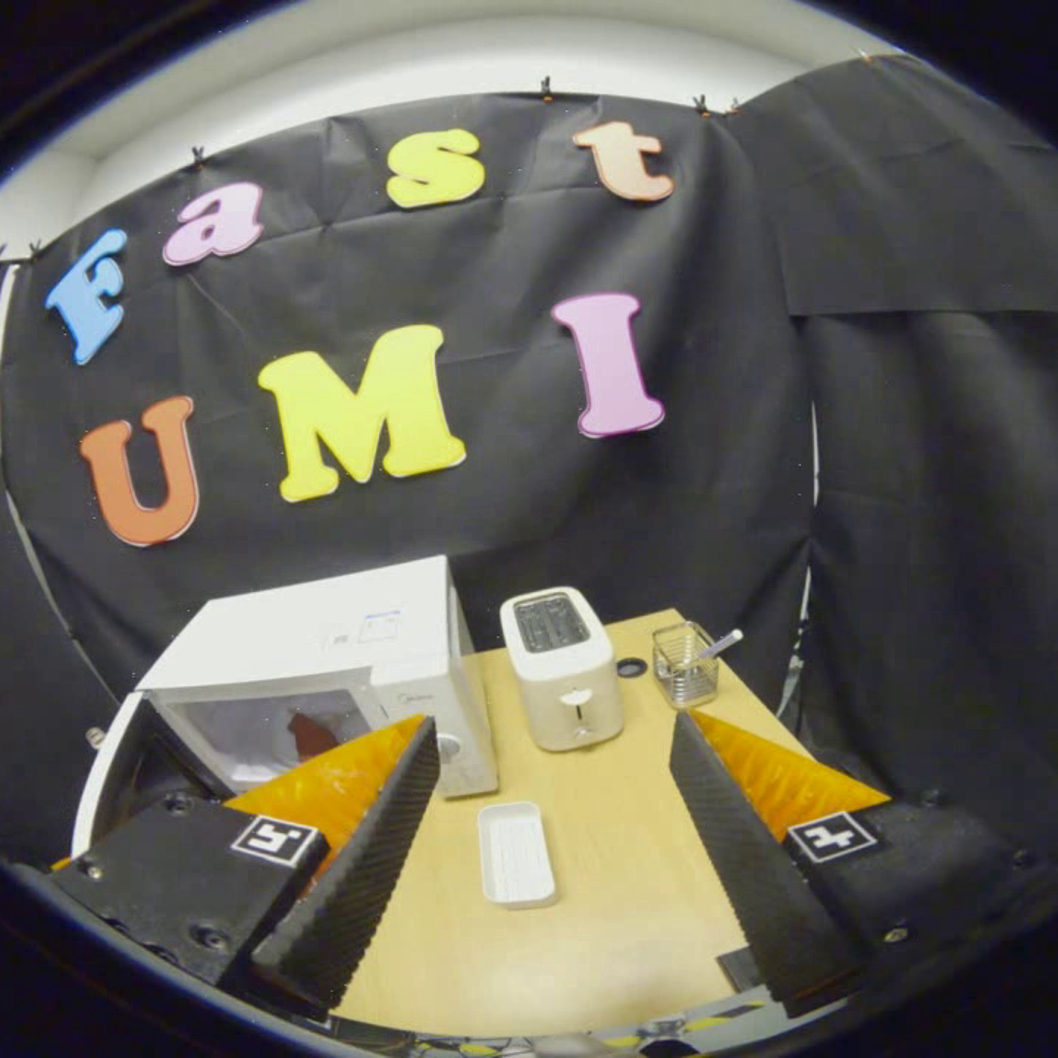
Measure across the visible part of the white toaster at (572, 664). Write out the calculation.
Actual span: about 11.7 cm
Edges: (517, 680), (612, 654)
Apparent span = sqrt((612 - 517)^2 + (680 - 654)^2) = 98 px
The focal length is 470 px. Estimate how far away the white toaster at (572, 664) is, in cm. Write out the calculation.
Distance from the camera = focal length * actual span / apparent span = 470 * 11.7 / 98 = 56.1 cm
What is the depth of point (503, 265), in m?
0.743
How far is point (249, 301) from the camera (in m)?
0.658
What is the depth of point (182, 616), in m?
0.792
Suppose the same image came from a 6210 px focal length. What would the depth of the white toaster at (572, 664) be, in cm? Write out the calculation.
Distance from the camera = focal length * actual span / apparent span = 6210 * 11.7 / 98 = 741.4 cm
